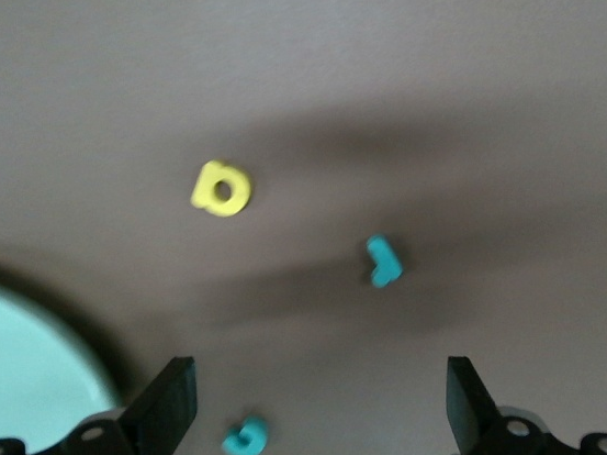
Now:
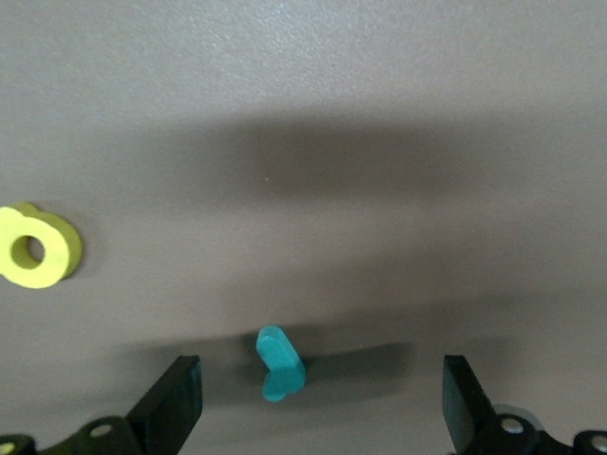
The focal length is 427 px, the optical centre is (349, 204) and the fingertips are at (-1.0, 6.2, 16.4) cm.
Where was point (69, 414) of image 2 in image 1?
[249, 293]
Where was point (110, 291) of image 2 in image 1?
[270, 217]
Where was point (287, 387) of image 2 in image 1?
[389, 275]
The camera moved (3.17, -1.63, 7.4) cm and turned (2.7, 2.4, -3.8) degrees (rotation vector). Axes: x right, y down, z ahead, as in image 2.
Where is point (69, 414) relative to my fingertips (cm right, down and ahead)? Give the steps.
Same point in image 1: (249, 293)
Lens distortion: small
Without the rotation = (249, 293) rotated by (-2.7, -2.4, 3.8) degrees = (222, 308)
Parallax in x = 222 - 69 = 153 px
Pixels from centre = 222 - 349 = -127 px
Depth = (focal length · move right - pixels from centre · move ahead) / parallax = (427 · 3.17 - (-127) · 7.4) / 153 = (1353.59 - (-939.8)) / 153 = 2293.39 / 153 = 15.0 cm
Right of the camera = (x - centre x) · depth / focal length = (69 - 349) · 15.0 / 427 = -9.8 cm
Down from the camera = (y - centre y) · depth / focal length = (414 - 204) · 15.0 / 427 = 7.4 cm
From the fingertips = (right, down, depth) - fingertips = (-9.8, 7.4, 15.0) - (-1.0, 6.2, 16.4) = (-8.8, 1.2, -1.4) cm
Between the fingers? no
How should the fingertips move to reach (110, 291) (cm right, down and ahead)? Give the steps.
Same point in image 1: (270, 217)
Lens distortion: small
Without the rotation = (270, 217) rotated by (-2.7, -2.4, 3.8) degrees = (250, 231)
Parallax in x = 250 - 110 = 140 px
Pixels from centre = 250 - 349 = -99 px
Depth = (focal length · move right - pixels from centre · move ahead) / parallax = (427 · 3.17 - (-99) · 7.4) / 140 = (1353.59 - (-732.6)) / 140 = 2086.19 / 140 = 14.9 cm
Right of the camera = (x - centre x) · depth / focal length = (110 - 349) · 14.9 / 427 = -8.3 cm
Down from the camera = (y - centre y) · depth / focal length = (291 - 204) · 14.9 / 427 = 3.0 cm
From the fingertips = (right, down, depth) - fingertips = (-8.3, 3.0, 14.9) - (-1.0, 6.2, 16.4) = (-7.3, -3.2, -1.5) cm
Between the fingers? no
